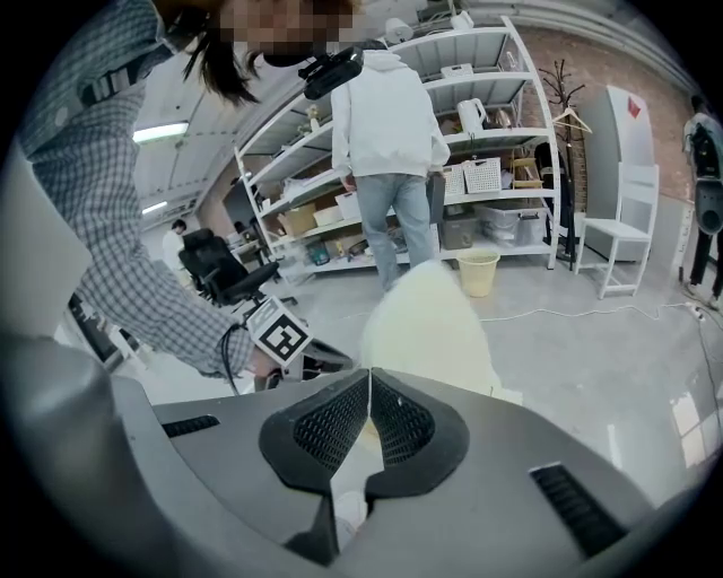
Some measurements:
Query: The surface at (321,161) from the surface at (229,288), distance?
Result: 184.1 centimetres
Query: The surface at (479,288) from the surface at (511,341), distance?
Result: 40.3 centimetres
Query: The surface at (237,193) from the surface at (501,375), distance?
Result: 354.4 centimetres
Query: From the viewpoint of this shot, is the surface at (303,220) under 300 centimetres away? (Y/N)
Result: Y
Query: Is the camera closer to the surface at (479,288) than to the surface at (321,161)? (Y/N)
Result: Y
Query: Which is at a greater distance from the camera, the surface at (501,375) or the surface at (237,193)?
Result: The surface at (237,193)
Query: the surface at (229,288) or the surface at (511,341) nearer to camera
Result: The surface at (511,341)
